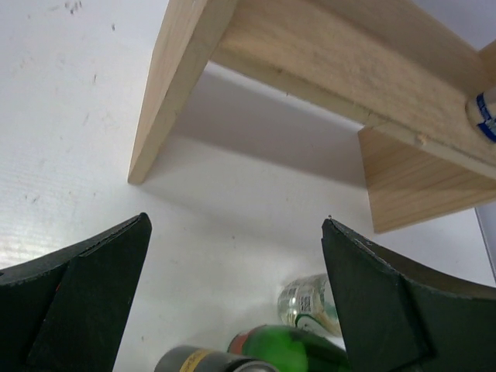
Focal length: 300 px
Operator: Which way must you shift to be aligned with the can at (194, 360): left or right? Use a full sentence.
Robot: Relative to my fingers, the can at (194, 360) is on my left.
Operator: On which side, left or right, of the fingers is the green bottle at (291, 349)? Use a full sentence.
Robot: With respect to the fingers, the green bottle at (291, 349) is located on the right.
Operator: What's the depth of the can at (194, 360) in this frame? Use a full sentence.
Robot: Measured from the camera, the can at (194, 360) is 22.3cm away.
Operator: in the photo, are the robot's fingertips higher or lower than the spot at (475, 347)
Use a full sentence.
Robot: The robot's fingertips are higher in the photo.
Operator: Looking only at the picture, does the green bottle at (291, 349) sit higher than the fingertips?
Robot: No.
